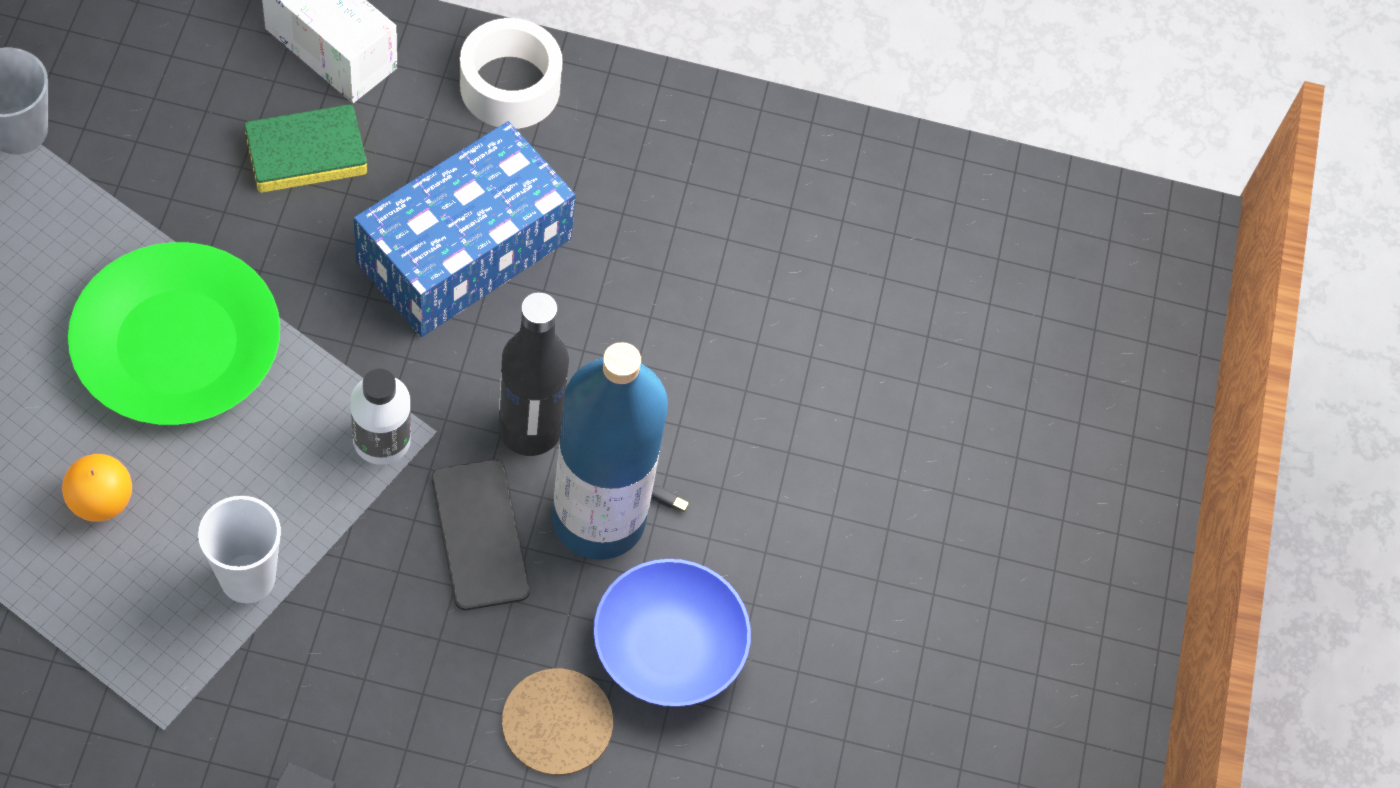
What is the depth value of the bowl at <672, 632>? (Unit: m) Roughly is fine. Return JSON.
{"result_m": 2.1}
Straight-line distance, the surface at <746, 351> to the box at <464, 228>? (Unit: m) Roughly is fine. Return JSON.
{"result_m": 0.3}
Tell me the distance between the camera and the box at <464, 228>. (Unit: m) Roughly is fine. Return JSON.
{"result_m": 2.2}
